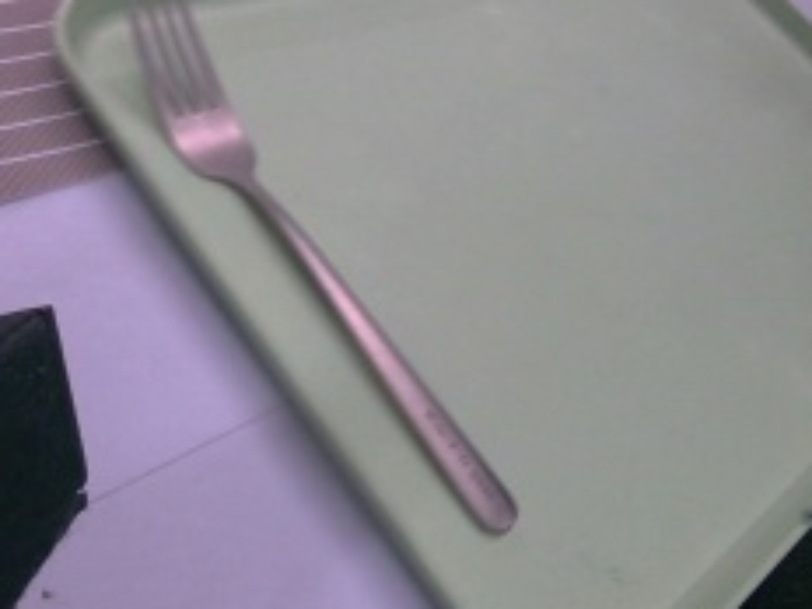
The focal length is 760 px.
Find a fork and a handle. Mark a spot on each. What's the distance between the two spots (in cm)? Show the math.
Fork: pixel (204, 134), depth ~ 23.4 cm
Handle: pixel (481, 491), depth ~ 20.4 cm
Offset in the image plane ~ 13.5 cm
Depth offset = 23.4 - 20.4 = 3.0 cm
Straight-line distance = sqrt(offset in the image plane**2 + depth offset**2) = sqrt(13.5**2 + 3.0**2) = 13.8 cm
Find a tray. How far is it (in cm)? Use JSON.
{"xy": [617, 190], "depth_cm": 29.2}
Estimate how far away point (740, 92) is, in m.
0.361
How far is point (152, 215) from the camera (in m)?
0.219
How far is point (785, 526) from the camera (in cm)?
23.1
